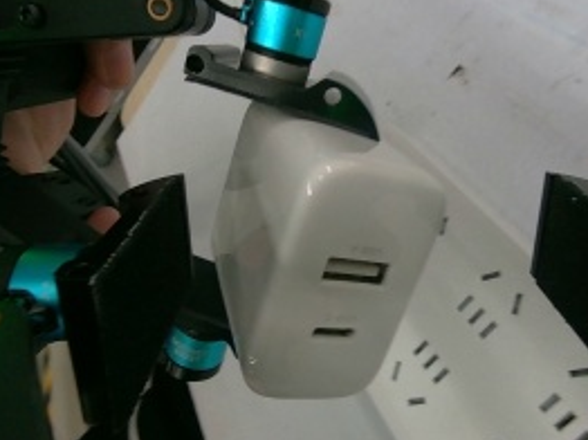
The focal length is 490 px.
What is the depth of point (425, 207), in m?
0.068
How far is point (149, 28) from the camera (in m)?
0.080
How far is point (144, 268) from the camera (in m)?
0.087
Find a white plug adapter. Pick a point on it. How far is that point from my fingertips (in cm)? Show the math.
Where the fingertips would meet: pixel (350, 202), depth ≈ 11.2 cm
White plug adapter: pixel (331, 218), depth ≈ 6.6 cm
Ahead = object depth - fingertip depth = 6.6 - 11.2 = -4.6 cm
Right of the fingertips ≈ -0.6 cm
Down from the fingertips ≈ -0.1 cm
Distance = sqrt(ahead^2 + right^2 + down^2) = sqrt((-4.6)^2 + (-0.6)^2 + (-0.1)^2) = 4.6 cm
